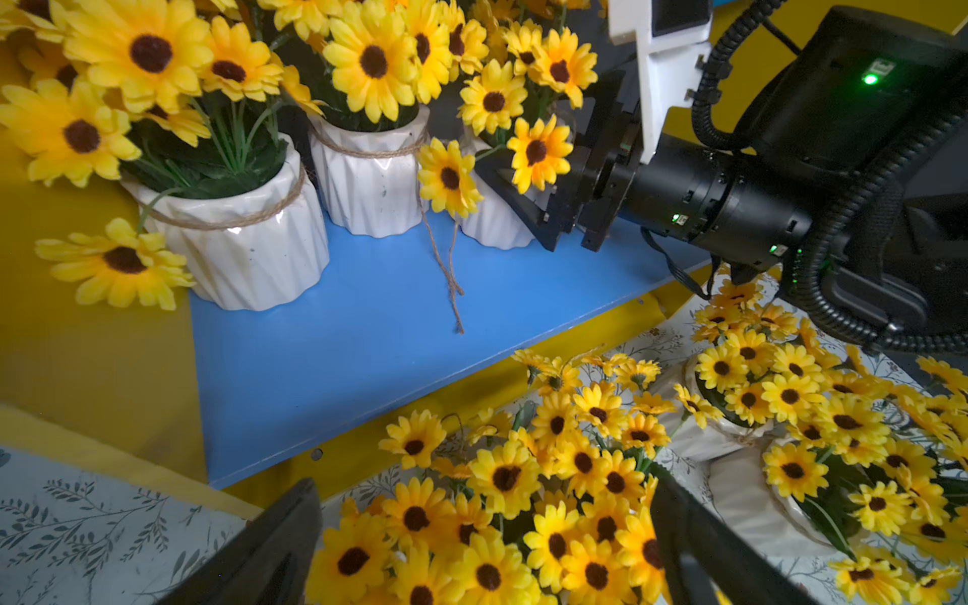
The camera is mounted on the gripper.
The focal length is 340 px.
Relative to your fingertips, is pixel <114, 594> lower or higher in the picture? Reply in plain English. In the picture, pixel <114, 594> appears lower than the fingertips.
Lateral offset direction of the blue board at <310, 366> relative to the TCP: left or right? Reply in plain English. Pretty sure it's left.
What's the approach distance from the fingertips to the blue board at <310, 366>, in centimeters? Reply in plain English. Something like 11.1 centimeters.
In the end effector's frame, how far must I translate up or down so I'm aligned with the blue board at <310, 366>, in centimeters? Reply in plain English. Shift 4.2 centimeters down.
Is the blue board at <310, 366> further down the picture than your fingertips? No.
